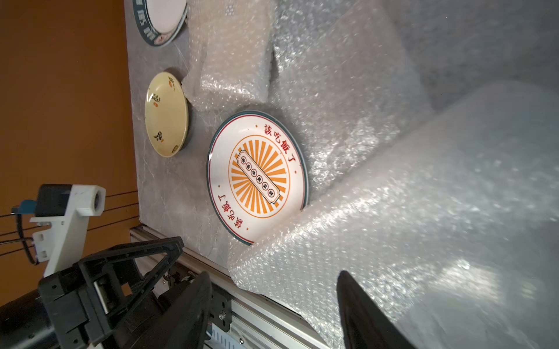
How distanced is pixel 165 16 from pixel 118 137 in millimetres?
322

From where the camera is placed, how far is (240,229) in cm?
31.6

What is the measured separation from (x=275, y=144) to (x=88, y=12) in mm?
568

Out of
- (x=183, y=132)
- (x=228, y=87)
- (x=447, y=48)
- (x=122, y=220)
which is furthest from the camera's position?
(x=122, y=220)

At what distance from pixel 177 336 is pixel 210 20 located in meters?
0.311

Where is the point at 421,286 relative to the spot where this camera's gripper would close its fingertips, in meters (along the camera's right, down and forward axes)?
(0.147, 0.056, 0.100)

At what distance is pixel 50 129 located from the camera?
0.432m

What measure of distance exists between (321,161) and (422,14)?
0.508 ft

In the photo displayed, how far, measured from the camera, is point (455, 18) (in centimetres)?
16.3

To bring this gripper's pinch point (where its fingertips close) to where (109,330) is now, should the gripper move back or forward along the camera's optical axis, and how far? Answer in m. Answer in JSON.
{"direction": "forward", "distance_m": 0.076}

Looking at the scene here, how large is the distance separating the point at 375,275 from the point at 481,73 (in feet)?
0.654

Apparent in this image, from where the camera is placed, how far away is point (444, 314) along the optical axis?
7.39 inches

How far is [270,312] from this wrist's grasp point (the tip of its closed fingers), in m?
0.269

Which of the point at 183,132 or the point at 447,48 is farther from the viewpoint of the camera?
the point at 183,132

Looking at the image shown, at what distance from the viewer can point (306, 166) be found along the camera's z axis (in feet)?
0.831

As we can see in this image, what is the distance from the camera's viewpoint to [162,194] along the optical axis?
0.460m

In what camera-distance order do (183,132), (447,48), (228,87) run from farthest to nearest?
(183,132) > (228,87) > (447,48)

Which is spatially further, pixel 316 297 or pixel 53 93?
pixel 53 93

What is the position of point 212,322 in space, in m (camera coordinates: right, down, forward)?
(-0.120, 0.275, 0.383)

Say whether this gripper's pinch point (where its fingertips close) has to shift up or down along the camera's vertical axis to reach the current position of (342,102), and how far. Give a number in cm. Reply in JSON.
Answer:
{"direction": "up", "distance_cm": 12.3}

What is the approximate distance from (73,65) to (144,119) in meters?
0.183

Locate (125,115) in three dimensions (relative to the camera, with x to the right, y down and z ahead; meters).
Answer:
(-0.402, -0.142, 0.530)

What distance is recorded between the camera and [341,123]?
0.727 ft

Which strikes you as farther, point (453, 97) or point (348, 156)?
point (348, 156)

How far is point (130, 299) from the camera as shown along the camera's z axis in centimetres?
18.9

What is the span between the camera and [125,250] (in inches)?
7.66

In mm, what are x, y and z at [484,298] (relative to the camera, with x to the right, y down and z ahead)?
(184, 104, 170)
